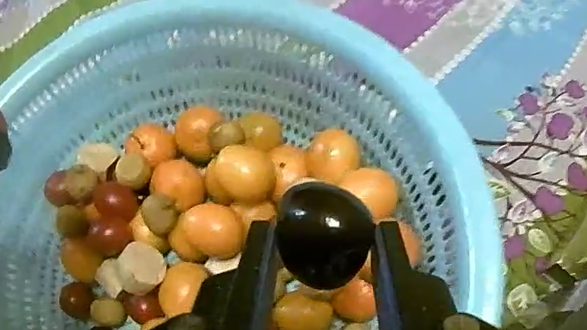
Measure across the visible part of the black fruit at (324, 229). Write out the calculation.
Actual span ≈ 2.7 cm
Edges: (296, 279), (347, 190)
Apparent span = √((347 − 296)² + (279 − 190)²) = 103 px
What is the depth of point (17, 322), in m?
0.264
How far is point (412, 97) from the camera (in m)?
0.257
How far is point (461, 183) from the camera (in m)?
0.229
